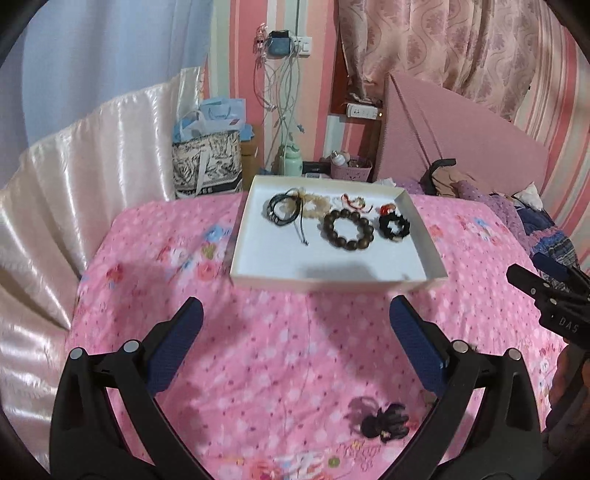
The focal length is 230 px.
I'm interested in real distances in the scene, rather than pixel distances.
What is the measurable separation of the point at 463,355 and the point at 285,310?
0.818 ft

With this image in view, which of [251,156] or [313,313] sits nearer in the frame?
[313,313]

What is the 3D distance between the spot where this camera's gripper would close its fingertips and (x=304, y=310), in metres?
0.17

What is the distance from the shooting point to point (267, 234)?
380 millimetres

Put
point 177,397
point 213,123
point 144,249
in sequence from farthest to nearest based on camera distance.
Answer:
point 213,123, point 144,249, point 177,397

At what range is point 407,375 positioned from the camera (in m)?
0.22

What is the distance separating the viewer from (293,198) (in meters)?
0.41

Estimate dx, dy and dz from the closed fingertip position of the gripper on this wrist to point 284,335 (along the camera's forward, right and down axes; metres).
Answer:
(0.132, -0.012, 0.089)

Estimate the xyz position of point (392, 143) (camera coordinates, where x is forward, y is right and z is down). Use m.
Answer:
(0.904, 0.444, -0.415)

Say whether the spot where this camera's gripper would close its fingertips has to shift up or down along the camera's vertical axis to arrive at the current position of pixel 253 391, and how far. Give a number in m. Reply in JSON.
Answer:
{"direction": "down", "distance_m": 0.139}

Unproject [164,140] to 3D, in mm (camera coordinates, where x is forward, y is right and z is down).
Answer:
(418, -290, -213)

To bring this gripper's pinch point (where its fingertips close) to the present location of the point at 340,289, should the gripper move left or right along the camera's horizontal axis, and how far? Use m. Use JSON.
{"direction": "right", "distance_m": 0.063}

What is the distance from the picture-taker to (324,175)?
42.51 inches

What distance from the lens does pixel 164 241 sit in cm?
34.1

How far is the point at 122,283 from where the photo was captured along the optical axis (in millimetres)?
274

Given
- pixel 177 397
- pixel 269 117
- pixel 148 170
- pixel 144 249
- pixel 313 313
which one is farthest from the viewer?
pixel 269 117

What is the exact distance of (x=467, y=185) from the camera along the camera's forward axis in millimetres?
834

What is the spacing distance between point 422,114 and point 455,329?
3.185ft

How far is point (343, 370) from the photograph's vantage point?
23.2 centimetres

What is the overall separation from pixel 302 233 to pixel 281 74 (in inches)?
30.76

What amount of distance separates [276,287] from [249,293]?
39 mm

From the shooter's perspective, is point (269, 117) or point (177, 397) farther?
point (269, 117)

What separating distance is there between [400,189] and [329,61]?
70.0cm

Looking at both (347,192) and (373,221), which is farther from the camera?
(347,192)

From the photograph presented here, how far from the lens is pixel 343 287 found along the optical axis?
0.30m

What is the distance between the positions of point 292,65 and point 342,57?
21.7cm

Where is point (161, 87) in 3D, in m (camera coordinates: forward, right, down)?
(0.337, -0.275, -0.304)
